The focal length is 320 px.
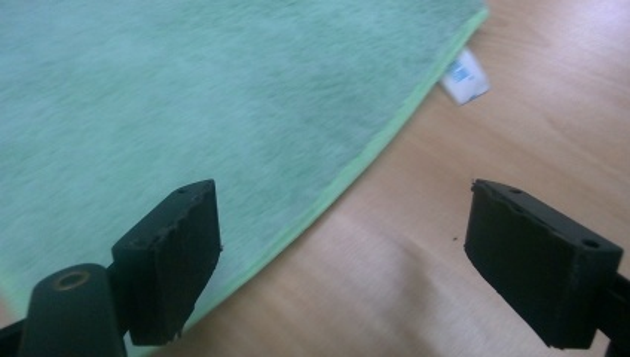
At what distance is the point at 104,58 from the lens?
177 mm

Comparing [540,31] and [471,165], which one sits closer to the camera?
[471,165]

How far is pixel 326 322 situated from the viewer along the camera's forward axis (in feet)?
0.388

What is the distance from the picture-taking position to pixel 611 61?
171mm

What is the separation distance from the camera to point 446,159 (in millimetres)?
147

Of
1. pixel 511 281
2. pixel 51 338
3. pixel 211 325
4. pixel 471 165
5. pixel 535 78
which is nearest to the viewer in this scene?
pixel 51 338

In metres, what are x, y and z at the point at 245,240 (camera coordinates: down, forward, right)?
(0.025, 0.132, -0.028)

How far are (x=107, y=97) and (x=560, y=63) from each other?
23.9cm

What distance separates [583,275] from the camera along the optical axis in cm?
6.1

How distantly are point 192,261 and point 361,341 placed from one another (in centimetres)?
7.2

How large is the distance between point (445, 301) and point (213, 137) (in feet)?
0.399

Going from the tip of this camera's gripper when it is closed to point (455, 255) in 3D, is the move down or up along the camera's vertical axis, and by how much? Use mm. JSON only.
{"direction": "down", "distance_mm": 22}

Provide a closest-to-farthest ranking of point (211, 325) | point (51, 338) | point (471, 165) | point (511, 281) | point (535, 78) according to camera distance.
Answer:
point (51, 338)
point (511, 281)
point (211, 325)
point (471, 165)
point (535, 78)

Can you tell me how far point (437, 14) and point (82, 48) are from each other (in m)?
0.205

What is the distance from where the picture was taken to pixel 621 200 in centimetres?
13.7

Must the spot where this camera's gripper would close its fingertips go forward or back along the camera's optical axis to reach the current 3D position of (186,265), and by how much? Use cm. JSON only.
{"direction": "back", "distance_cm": 3.9}

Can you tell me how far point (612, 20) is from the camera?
0.604ft

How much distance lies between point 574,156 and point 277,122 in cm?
13.8

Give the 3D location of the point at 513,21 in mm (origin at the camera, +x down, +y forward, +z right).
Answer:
(-91, 185, 116)

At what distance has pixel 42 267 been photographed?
5.05 inches

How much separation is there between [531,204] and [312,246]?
0.257ft

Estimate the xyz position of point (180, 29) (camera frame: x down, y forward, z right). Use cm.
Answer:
(-8.7, 18.6, -7.7)

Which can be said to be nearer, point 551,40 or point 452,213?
point 452,213

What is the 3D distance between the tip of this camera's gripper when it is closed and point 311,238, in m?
0.027

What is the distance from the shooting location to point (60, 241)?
0.435 ft

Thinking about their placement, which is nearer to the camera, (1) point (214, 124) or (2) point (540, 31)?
(1) point (214, 124)

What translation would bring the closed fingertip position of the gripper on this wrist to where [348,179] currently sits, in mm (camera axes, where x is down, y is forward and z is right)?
(-8, 31, 6)
